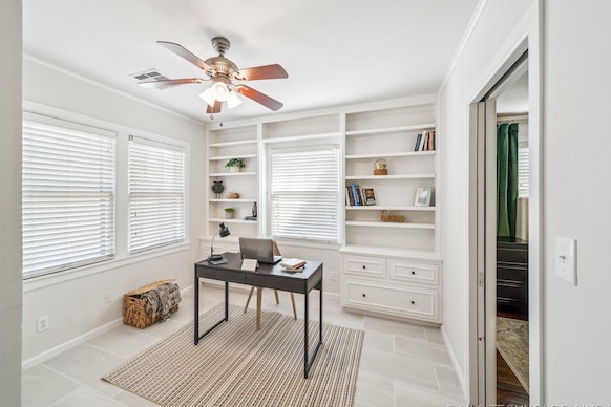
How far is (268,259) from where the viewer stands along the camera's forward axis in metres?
2.35

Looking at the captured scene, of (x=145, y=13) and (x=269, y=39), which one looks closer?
(x=145, y=13)

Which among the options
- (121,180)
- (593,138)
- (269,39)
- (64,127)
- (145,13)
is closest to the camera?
(593,138)

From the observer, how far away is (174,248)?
3.52m

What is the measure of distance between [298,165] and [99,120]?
231 cm

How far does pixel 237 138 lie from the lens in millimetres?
4057

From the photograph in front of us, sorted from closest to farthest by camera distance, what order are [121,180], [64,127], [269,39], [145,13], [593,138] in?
[593,138] → [145,13] → [269,39] → [64,127] → [121,180]

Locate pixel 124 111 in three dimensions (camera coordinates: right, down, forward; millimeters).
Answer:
(-2029, -1029, 2825)

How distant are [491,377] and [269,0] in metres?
2.75

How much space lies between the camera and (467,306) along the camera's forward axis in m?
1.75

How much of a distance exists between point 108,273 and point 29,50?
6.82 ft

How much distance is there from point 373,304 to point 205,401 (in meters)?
1.88

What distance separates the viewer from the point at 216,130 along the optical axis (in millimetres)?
4065

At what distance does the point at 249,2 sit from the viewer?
1494 millimetres

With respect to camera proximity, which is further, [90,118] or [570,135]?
[90,118]

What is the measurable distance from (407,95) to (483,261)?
6.69ft

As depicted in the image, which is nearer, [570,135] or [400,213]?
[570,135]

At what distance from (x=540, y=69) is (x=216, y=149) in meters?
4.03

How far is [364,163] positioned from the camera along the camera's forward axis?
11.0 ft

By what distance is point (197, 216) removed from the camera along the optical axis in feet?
12.9

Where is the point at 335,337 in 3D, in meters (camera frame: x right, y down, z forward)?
(0.29, 1.32, 2.57)

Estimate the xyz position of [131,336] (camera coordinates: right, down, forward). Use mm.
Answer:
(-1743, 1329, 2573)

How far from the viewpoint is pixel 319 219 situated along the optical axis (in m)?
3.60
